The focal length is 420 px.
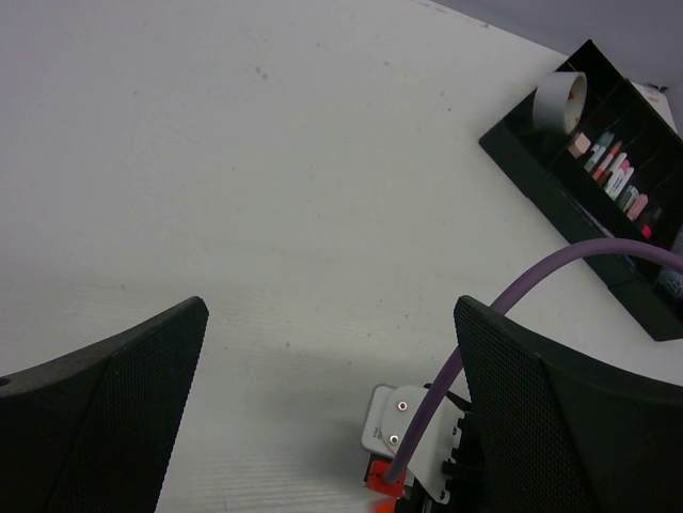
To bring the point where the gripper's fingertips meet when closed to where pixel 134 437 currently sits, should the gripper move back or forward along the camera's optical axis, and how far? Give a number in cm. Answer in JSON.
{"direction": "back", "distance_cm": 4.4}

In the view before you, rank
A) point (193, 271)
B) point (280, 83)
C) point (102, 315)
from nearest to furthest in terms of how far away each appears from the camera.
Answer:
point (102, 315), point (193, 271), point (280, 83)

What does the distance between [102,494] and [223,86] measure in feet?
1.48

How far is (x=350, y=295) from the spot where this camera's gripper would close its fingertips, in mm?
285

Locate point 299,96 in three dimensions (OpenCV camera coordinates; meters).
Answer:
(-0.058, -0.193, 0.492)

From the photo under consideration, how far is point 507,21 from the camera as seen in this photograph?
2.310 ft

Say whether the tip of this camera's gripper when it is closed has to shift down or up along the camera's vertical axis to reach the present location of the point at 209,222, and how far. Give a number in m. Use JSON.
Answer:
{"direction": "up", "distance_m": 0.060}

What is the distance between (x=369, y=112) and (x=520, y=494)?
0.49m

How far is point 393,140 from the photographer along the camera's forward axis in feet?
1.72

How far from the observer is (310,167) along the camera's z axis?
466 millimetres

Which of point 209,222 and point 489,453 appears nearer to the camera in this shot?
point 489,453

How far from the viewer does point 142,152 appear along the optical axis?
1.318 ft

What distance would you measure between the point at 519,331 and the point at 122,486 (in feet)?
0.34

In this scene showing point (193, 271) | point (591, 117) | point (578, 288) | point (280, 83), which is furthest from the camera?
point (591, 117)

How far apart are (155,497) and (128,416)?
0.03 meters

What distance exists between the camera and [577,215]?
1.778ft

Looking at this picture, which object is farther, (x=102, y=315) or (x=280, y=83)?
(x=280, y=83)

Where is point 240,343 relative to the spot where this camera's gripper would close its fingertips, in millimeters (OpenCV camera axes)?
(-90, 52, 229)

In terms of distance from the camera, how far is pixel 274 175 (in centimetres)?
44.6

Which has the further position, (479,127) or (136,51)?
(479,127)

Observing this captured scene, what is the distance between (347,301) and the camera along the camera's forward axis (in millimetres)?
429

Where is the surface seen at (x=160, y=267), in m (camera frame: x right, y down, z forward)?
(-0.169, 0.007, 0.374)

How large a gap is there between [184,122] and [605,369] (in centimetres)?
44.1

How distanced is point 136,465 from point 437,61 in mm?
632

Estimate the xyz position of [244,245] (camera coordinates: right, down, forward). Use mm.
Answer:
(-102, -14, 409)

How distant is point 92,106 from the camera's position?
0.40 metres

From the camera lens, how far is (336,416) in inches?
15.26
